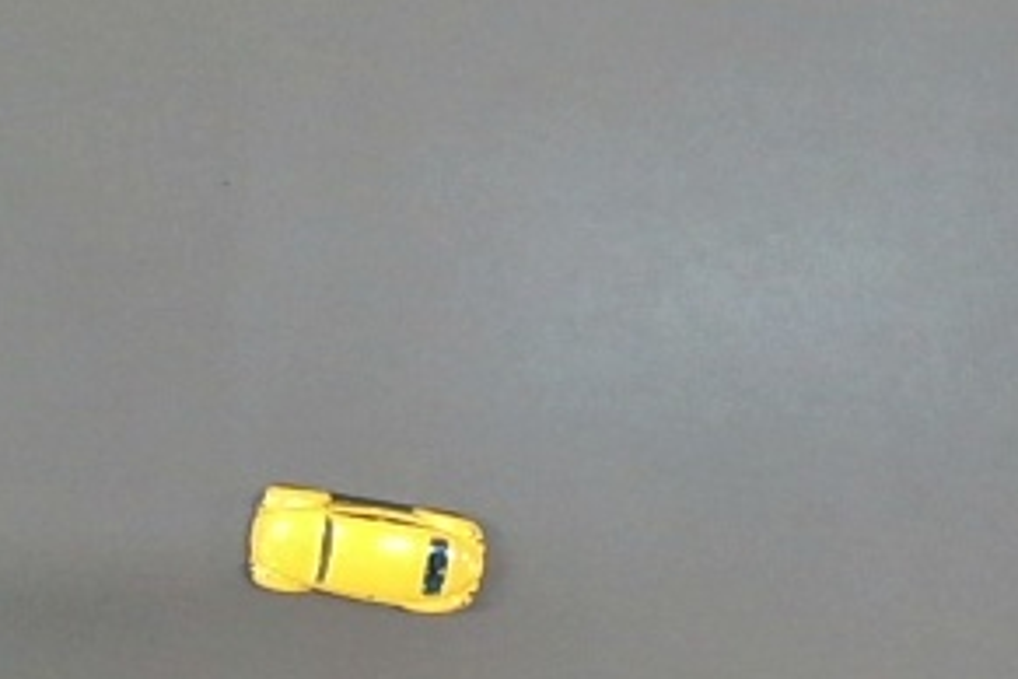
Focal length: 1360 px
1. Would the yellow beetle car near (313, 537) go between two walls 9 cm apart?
Yes.
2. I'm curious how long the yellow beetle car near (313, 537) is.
10.3 cm.
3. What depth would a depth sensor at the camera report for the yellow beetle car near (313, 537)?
59.5 cm.
